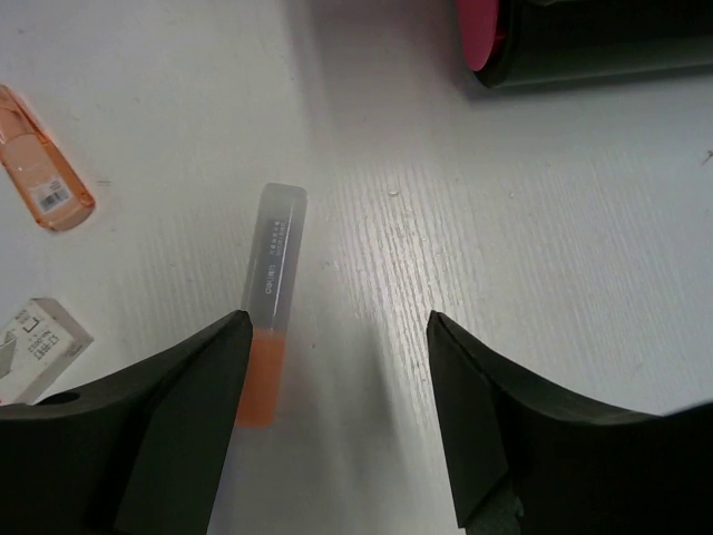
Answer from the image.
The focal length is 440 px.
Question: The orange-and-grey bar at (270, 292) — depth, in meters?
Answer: The distance from the camera to the orange-and-grey bar at (270, 292) is 0.207 meters.

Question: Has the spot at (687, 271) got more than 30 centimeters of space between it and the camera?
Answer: No

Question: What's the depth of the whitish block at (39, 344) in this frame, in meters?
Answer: From the lens, the whitish block at (39, 344) is about 0.201 meters away.

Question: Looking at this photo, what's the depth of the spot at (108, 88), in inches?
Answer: Looking through the camera, the spot at (108, 88) is about 9.2 inches away.

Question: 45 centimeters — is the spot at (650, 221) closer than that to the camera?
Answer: Yes

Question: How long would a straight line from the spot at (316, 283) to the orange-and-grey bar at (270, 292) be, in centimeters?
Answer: The real-world distance between the spot at (316, 283) and the orange-and-grey bar at (270, 292) is approximately 2.7 centimeters.

